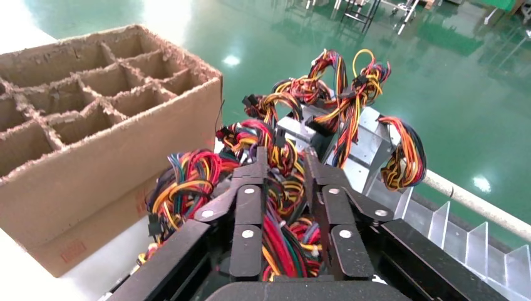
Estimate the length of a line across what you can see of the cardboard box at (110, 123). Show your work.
Real size ≈ 41.8 cm
Opposite edges: (110, 31), (110, 239)
Size in the image = 239 − 31 = 208 px
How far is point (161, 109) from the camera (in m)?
0.43
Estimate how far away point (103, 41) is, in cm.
55.2
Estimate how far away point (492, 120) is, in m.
2.60
